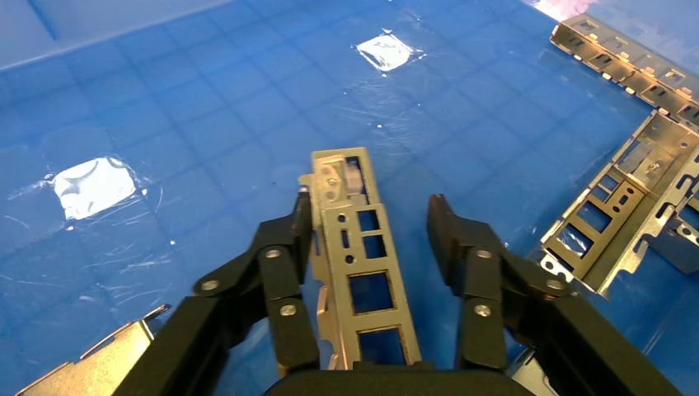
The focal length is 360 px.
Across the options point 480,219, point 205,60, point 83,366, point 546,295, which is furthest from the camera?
point 205,60

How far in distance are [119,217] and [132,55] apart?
0.123 m

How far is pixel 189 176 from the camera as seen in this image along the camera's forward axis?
18.4cm

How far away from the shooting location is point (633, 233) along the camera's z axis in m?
0.169

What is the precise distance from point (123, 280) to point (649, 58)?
0.339m

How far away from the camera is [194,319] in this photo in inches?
3.51

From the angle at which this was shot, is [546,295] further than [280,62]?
No

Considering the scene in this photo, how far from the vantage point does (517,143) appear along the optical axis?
0.683 feet

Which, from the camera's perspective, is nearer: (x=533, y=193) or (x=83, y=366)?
(x=83, y=366)

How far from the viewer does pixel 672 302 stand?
0.165 metres

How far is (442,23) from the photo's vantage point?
0.881 ft

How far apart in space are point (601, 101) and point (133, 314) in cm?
29.1

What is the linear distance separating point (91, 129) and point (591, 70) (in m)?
0.320

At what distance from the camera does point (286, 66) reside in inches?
9.15

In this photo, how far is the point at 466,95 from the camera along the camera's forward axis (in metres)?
0.228

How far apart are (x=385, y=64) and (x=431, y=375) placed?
8.29 inches

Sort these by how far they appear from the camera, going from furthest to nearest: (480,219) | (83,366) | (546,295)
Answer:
(480,219), (83,366), (546,295)

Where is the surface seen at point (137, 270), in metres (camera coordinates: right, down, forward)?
(-0.094, 0.030, 0.157)

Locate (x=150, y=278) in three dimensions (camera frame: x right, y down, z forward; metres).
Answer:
(-0.087, 0.033, 0.155)

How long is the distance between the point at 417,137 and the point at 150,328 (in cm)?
16.1

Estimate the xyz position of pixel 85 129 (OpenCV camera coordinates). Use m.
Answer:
(-0.147, -0.040, 0.197)

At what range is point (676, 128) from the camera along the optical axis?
0.196 m

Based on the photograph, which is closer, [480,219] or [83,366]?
[83,366]
